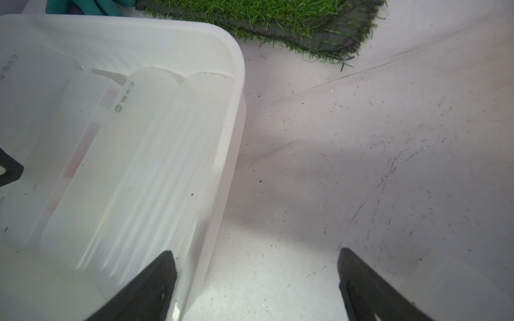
Operator: Using the camera on the wrist, should the hand be nudged up or down to point right at the white storage box at (124, 107)?
Robot: up
Operator: Project the fingertip-to-white storage box at (124, 107) vector onto the approach axis: how long is it? Answer in centimetres. Roughly is fine. Leave out the unit.
Robot: 14
Operator: need to line the fingers up with the white storage box at (124, 107), which way, left or right?
Robot: left
